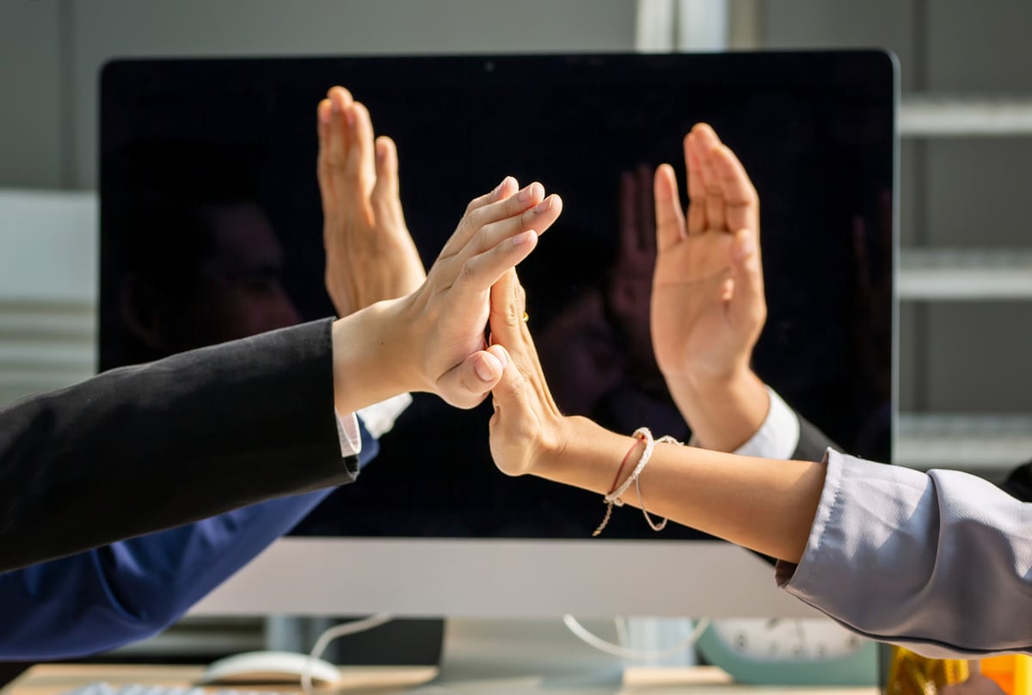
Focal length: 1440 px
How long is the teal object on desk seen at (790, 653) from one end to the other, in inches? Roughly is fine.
6 inches

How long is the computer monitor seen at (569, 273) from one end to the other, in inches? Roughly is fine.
24 inches

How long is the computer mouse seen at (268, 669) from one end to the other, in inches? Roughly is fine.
5 inches

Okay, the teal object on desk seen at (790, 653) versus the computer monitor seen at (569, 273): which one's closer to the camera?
the computer monitor

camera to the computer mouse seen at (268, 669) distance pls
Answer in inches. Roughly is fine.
51 inches

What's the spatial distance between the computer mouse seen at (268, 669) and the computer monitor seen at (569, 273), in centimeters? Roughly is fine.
48 centimeters

